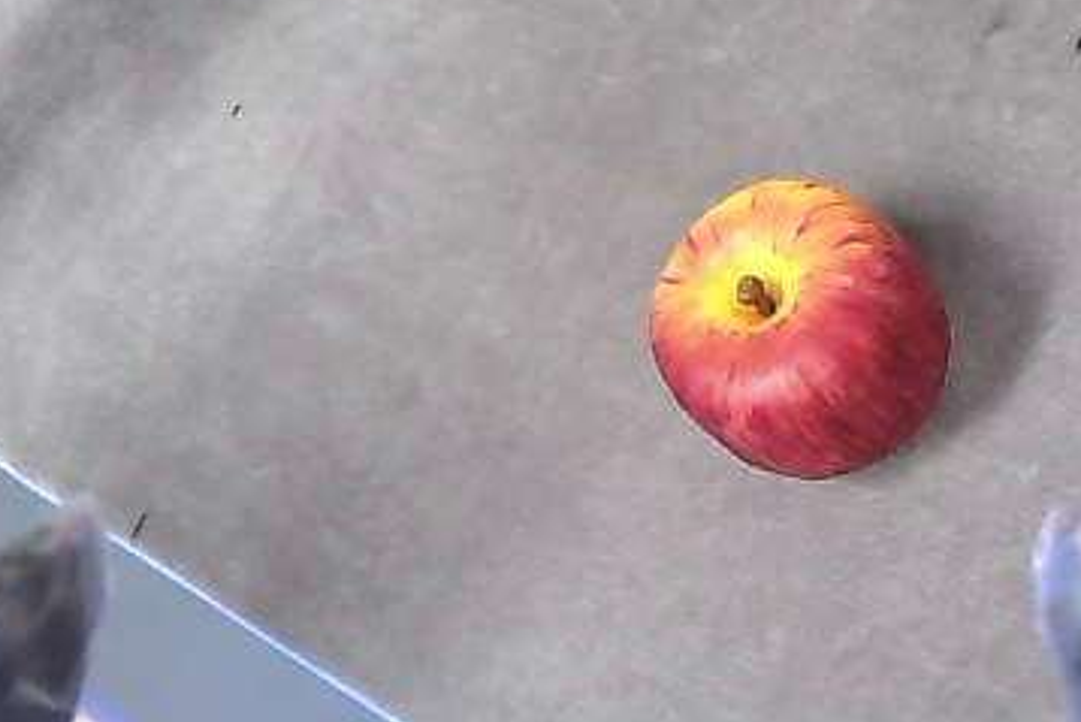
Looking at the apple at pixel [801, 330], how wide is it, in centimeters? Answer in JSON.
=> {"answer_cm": 7.5}
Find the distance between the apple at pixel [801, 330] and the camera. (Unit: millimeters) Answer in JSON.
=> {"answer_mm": 317}
